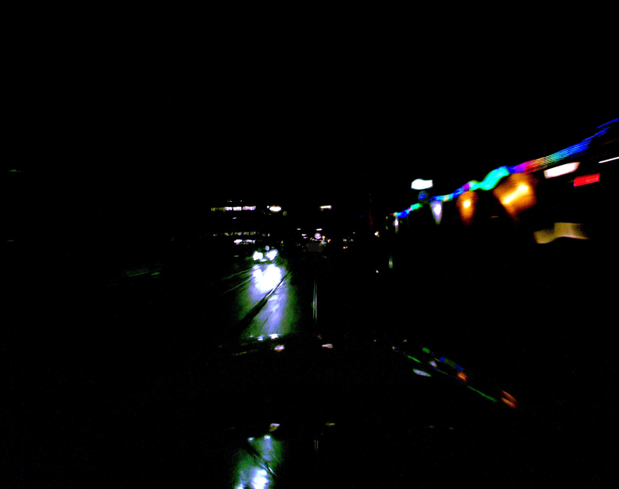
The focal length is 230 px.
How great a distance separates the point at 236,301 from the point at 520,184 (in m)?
14.5

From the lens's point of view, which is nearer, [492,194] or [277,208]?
[492,194]

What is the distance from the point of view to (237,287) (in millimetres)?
8483

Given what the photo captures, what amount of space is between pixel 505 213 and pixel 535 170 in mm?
2776

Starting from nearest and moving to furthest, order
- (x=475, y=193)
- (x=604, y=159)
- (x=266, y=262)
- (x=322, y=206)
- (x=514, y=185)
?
(x=604, y=159) → (x=514, y=185) → (x=475, y=193) → (x=266, y=262) → (x=322, y=206)

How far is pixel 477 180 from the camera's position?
14761mm

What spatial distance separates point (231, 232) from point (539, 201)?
41.0 metres

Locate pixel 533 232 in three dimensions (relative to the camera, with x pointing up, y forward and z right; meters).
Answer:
(0.49, 11.25, 10.68)

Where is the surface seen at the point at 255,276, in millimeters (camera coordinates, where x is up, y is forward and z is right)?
(-1608, 11284, -2820)

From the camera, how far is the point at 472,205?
1543cm

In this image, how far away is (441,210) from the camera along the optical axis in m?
19.2

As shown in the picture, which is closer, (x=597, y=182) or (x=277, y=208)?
(x=597, y=182)

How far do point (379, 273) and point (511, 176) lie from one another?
8.68 m

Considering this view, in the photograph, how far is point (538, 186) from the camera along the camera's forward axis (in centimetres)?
1097

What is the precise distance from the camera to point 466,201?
16067 mm

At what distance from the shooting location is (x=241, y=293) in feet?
24.8

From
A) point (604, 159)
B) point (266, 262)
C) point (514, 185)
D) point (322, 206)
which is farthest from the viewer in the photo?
point (322, 206)

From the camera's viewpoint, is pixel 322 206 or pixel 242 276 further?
pixel 322 206

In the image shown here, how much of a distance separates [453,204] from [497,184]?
174 inches

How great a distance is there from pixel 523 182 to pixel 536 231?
2532 millimetres

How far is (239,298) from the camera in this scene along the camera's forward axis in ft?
22.2

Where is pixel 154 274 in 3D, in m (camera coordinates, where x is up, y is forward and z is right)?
(-1.60, 12.13, -8.32)

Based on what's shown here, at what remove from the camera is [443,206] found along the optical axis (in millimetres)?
18866
